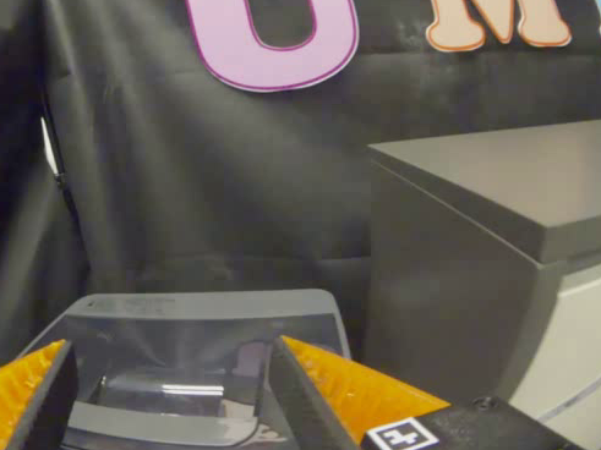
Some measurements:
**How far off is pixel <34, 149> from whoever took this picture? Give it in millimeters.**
499mm

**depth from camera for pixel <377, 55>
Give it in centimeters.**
50.5cm

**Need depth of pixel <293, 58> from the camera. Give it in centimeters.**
50.7cm

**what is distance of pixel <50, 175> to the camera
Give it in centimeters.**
53.5cm

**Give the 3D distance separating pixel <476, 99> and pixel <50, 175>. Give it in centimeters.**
66.4cm

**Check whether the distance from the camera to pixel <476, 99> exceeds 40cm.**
yes

